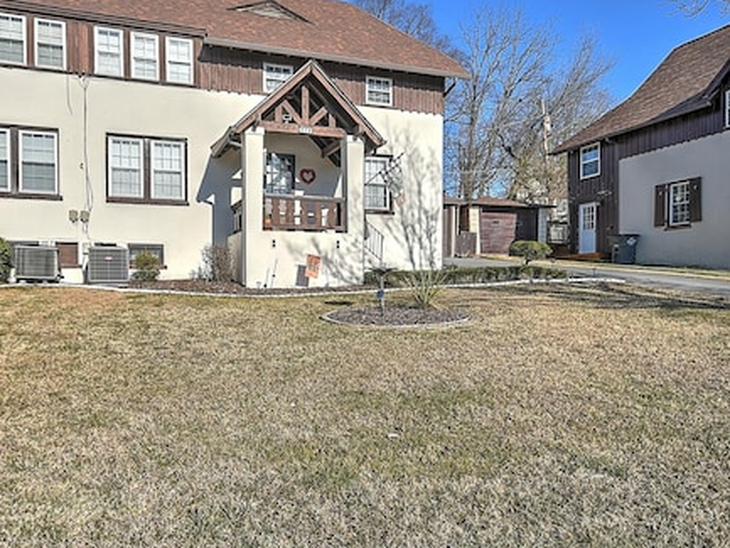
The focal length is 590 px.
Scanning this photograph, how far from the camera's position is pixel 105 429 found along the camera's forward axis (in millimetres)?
4018

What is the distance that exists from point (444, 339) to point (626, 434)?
3103mm

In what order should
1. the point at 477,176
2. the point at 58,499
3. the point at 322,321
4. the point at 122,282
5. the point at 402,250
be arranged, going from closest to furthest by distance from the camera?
1. the point at 58,499
2. the point at 322,321
3. the point at 122,282
4. the point at 402,250
5. the point at 477,176

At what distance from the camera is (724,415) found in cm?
452

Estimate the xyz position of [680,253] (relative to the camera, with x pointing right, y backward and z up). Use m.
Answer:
(10.75, -21.51, 0.66)

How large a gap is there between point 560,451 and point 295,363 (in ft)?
9.73

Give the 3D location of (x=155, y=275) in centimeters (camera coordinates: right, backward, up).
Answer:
(-506, -1384, -4)

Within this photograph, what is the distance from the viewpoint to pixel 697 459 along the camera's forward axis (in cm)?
370

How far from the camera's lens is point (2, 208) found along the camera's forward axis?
517 inches

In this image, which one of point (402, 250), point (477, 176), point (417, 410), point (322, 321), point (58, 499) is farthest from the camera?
point (477, 176)

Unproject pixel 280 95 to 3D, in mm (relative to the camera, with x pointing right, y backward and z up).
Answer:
(-1943, -13477, 4060)

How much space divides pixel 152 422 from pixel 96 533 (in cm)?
162

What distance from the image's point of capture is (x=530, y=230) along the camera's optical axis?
3041cm

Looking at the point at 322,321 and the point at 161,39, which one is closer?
the point at 322,321

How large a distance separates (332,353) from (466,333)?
1.93m

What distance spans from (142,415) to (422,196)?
14790mm

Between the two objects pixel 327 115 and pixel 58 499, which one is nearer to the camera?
pixel 58 499

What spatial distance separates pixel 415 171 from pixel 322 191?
123 inches

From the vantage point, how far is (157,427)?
409 centimetres

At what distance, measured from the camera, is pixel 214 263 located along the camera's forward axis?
48.9ft

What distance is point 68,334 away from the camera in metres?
7.22

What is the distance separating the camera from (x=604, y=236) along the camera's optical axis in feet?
82.4
